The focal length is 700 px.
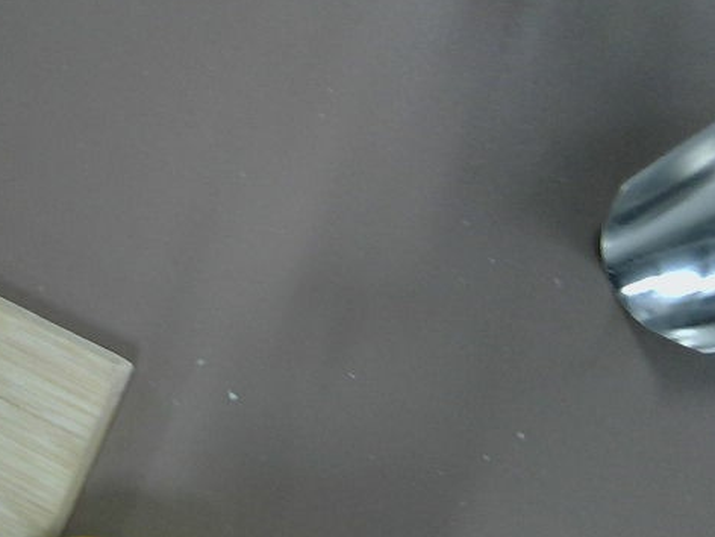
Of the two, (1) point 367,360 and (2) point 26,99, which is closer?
(1) point 367,360

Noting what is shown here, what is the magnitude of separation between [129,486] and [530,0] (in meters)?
0.274

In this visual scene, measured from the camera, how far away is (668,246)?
0.883 ft

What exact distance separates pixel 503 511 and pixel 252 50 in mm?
225

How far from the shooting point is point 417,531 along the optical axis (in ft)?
0.948

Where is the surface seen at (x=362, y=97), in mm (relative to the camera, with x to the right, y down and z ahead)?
(2, -76, 310)

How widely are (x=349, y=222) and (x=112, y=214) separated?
0.108m

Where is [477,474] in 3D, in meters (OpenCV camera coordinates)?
(0.048, 0.082, 0.290)

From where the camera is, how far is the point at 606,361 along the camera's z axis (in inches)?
11.44

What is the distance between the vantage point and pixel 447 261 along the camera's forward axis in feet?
0.982

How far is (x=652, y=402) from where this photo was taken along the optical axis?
28.8 centimetres

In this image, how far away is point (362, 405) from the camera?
29.6 cm

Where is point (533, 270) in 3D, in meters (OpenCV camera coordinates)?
(0.073, 0.001, 0.296)

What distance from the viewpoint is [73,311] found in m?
0.309

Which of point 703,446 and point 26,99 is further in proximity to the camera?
point 26,99

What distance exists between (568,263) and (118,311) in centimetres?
19.5

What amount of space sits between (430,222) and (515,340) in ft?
0.197

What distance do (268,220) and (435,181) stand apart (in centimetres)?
7.5

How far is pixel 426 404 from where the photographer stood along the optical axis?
0.294 metres

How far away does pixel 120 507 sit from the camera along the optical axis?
0.979ft
